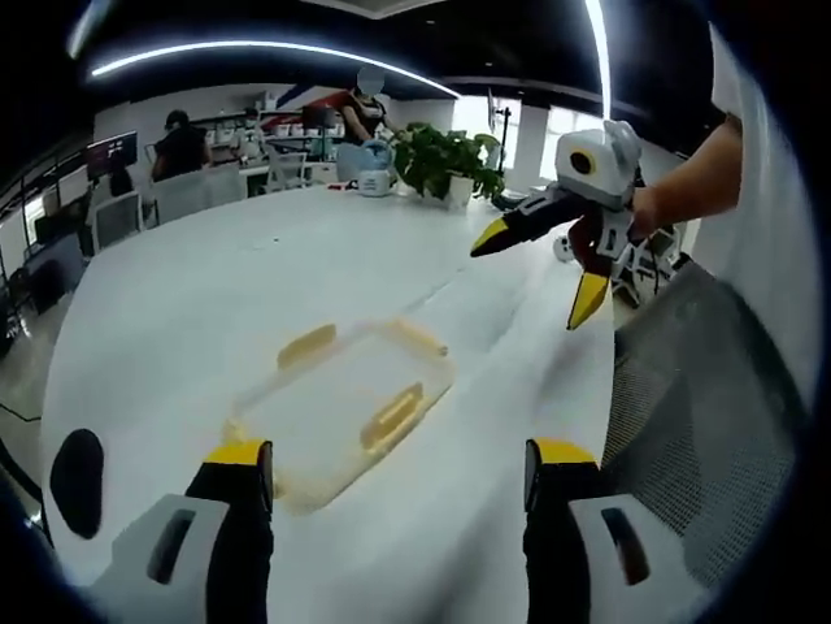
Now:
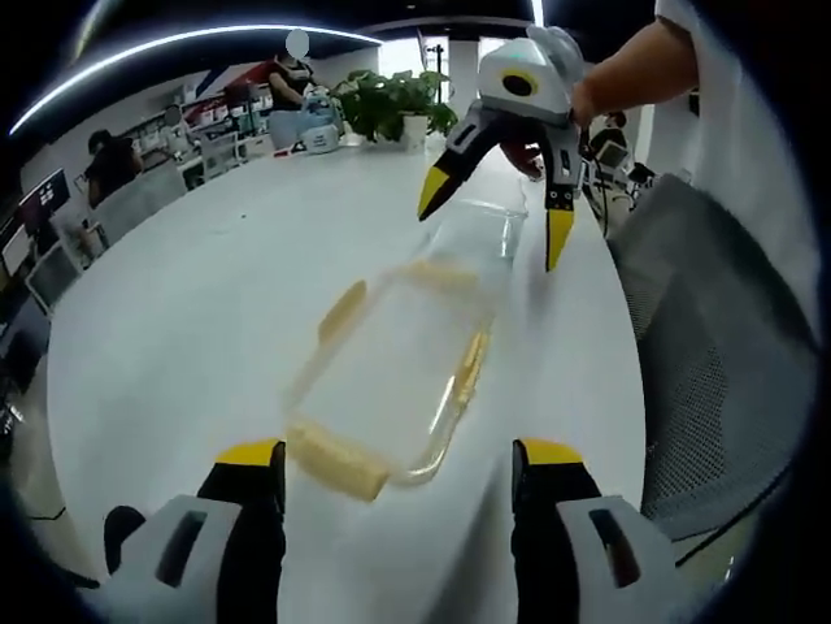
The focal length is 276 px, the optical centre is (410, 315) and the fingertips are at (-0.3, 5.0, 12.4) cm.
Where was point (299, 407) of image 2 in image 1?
[245, 412]
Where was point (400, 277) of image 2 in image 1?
[375, 330]
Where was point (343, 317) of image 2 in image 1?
[305, 352]
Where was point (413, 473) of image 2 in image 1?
[308, 498]
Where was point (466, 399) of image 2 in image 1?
[382, 451]
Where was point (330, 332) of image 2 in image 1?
[290, 360]
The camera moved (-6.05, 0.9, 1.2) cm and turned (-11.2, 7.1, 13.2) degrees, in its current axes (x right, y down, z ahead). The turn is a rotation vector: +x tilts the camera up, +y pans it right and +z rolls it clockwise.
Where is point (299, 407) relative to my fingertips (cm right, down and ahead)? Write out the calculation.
In image 1: (245, 412)
Lens distortion: too large to triangulate
Depth by eye ≈ 16.7 cm
Right of the camera ≈ -7.4 cm
Down from the camera ≈ 6.2 cm
From the fingertips = (right, down, depth) - fingertips = (-7.4, 6.2, 16.7) - (-0.3, 5.0, 12.4) = (-7.1, 1.2, 4.3) cm
Would closing now pinch that exact spot? no
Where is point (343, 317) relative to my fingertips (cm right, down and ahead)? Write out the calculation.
In image 1: (305, 352)
Lens distortion: small
Corrected for the turn = (305, 352) rotated by (11.2, -7.1, -13.2) degrees = (272, 327)
Parallax in x = 272 - 343 = -71 px
Pixels from centre = 272 - 410 = -138 px
Depth = (focal length × move right - pixels from centre × move ahead) / parallax = (276 × (-6.05) - (-138) × 1.2) / (-71) = (-1669.8 - (-165.6)) / (-71) = -1504.2 / (-71) = 21.2 cm
Right of the camera = (x - centre x) × depth / focal length = (343 - 410) × 21.2 / 276 = -5.1 cm
Down from the camera = (y - centre y) × depth / focal length = (317 - 315) × 21.2 / 276 = 0.2 cm
From the fingertips = (right, down, depth) - fingertips = (-5.1, 0.2, 21.2) - (-0.3, 5.0, 12.4) = (-4.8, -4.8, 8.8) cm
Would closing now pinch that exact spot? no
